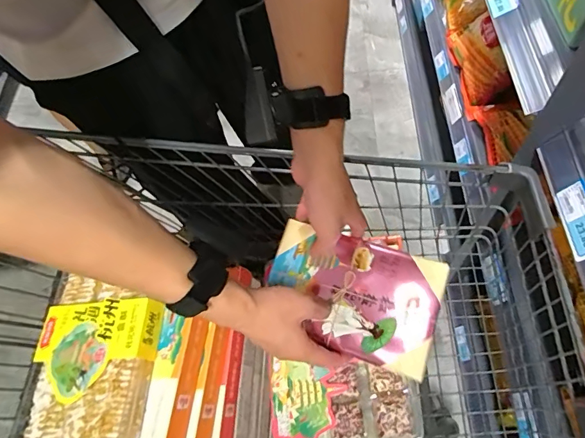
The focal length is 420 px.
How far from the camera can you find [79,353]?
0.517m

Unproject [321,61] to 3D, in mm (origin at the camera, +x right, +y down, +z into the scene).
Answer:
(25, -131, 339)

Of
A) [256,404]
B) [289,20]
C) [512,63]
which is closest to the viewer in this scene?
[289,20]

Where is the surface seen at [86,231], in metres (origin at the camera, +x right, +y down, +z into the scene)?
(-0.155, 0.008, 0.335)

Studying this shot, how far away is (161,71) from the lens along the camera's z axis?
48.1 cm

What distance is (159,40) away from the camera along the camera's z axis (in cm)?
45.6

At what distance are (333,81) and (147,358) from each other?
365 millimetres

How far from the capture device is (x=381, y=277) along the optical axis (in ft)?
1.615

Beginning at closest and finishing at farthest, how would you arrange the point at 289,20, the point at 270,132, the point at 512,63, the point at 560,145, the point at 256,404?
the point at 289,20 → the point at 270,132 → the point at 560,145 → the point at 512,63 → the point at 256,404

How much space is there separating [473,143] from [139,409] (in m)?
0.748

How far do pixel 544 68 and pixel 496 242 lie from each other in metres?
0.270

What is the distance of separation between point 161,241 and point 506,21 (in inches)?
21.41

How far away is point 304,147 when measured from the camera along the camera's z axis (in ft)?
1.269

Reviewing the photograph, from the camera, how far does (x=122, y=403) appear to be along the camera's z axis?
471 millimetres

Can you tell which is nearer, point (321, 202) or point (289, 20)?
point (289, 20)

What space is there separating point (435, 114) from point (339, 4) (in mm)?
1074

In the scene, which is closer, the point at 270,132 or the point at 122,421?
the point at 270,132

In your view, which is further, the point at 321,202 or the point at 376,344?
the point at 376,344

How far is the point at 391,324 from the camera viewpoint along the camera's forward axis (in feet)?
1.571

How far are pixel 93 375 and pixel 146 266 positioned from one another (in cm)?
21.5

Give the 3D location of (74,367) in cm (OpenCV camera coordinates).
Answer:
(-24.3, 16.5, 51.2)

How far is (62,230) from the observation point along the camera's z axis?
1.065ft

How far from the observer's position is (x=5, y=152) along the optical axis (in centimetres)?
30.9
